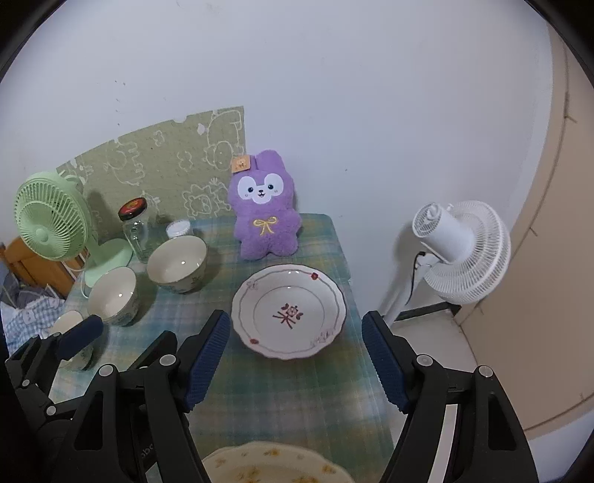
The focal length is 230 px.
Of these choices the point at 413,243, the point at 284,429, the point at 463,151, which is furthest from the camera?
the point at 413,243

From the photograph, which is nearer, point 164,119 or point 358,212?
point 164,119

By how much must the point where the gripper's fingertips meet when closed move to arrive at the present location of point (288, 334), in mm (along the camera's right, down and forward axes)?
(-12, 86, 207)

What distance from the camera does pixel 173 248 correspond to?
0.41 metres

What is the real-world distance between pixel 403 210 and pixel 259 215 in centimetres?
43.0

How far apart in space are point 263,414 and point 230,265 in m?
0.29

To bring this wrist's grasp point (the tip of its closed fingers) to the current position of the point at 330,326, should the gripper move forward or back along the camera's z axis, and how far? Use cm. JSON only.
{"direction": "forward", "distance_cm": 19.4}

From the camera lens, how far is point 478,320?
88.6 centimetres

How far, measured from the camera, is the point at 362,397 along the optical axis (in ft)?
0.86

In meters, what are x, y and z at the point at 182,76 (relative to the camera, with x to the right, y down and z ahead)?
(-0.227, -0.358, 0.313)

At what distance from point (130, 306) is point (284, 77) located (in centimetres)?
50.9

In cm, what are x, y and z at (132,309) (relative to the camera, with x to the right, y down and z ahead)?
(-28.3, 9.4, 31.5)

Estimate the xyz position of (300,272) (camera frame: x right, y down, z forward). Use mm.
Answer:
(8, 31, 398)

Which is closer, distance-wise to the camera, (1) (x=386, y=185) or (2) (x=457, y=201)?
(1) (x=386, y=185)

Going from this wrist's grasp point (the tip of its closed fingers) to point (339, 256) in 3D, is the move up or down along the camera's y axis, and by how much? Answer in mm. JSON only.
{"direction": "up", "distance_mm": 34}

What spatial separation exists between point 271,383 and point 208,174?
17.68 inches

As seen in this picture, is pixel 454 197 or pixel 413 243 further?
pixel 413 243

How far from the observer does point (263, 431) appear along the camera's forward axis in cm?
23.2

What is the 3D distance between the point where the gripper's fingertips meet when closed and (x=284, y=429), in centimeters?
21.8

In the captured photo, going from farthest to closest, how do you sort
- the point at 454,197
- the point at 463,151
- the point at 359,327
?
the point at 454,197
the point at 463,151
the point at 359,327

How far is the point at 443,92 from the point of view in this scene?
0.36m

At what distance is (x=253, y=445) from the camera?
19.1 centimetres

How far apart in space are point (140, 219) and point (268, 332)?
1.130 ft

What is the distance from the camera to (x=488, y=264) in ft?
1.26

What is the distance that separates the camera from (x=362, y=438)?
0.712 ft

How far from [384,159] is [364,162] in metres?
0.05

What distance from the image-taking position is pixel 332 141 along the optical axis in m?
0.46
